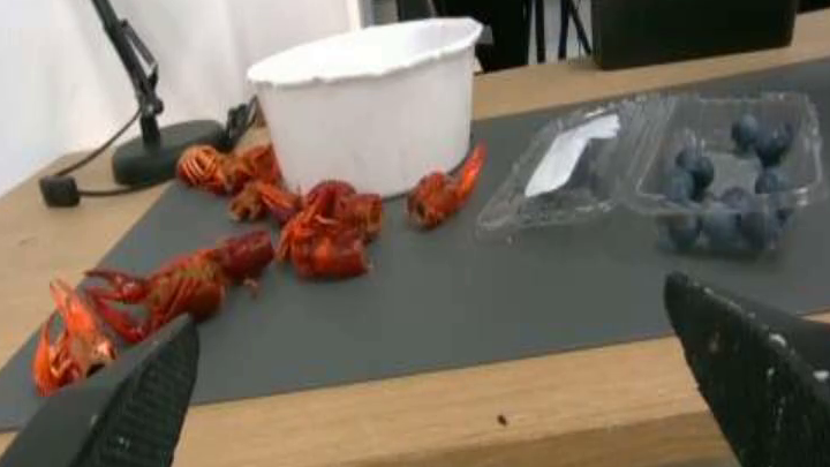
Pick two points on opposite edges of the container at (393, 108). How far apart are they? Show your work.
Real span ≈ 17.9 cm
Endpoints: (271, 136), (470, 91)
Span in pixels = √((470 - 271)² + (136 - 91)²) = 204 px
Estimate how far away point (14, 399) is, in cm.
34.1
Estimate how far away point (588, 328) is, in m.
0.300
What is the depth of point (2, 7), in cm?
81.7
